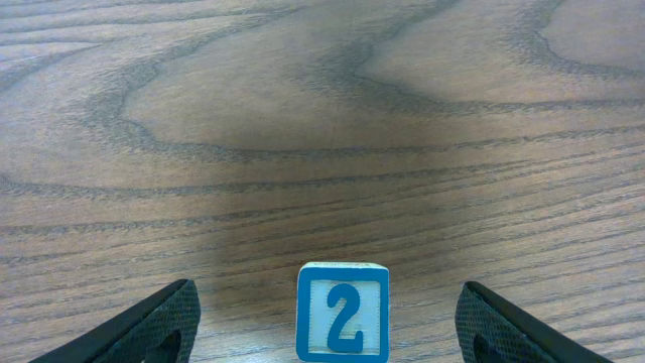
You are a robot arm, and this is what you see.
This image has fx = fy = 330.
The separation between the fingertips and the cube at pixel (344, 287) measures 0.5 inches.
